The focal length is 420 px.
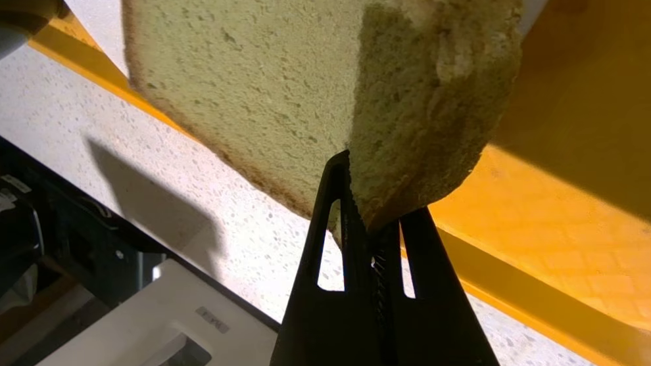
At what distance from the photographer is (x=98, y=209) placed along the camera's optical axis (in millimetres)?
499

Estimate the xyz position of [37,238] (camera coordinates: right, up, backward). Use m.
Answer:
(-0.396, -0.076, -0.576)

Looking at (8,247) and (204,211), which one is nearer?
(204,211)

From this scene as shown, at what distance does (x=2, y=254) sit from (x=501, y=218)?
62.6cm

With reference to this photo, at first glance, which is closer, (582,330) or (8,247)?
(582,330)

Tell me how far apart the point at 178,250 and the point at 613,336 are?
30.1cm

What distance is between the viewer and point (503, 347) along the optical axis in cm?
18.7

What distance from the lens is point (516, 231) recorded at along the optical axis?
0.473ft

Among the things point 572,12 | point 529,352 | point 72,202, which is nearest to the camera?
point 572,12

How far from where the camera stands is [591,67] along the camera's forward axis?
104mm

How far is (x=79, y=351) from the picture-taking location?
365 mm

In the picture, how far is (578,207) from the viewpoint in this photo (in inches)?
4.99

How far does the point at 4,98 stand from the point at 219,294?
26.8 cm

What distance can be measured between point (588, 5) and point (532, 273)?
0.092 meters

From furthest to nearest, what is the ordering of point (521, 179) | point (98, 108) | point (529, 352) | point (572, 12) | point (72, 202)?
point (72, 202) → point (98, 108) → point (529, 352) → point (521, 179) → point (572, 12)

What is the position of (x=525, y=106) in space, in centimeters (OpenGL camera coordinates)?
(5.6, 2.2, -11.8)

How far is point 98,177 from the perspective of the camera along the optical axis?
35.4cm

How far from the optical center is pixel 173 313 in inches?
16.56

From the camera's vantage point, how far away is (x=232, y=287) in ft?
1.070

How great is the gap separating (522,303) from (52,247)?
2.108 ft

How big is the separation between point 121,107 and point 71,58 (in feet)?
0.124

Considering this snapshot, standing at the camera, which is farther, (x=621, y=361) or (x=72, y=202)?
(x=72, y=202)

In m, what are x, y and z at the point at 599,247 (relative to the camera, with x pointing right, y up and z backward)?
(0.085, -0.020, -0.130)
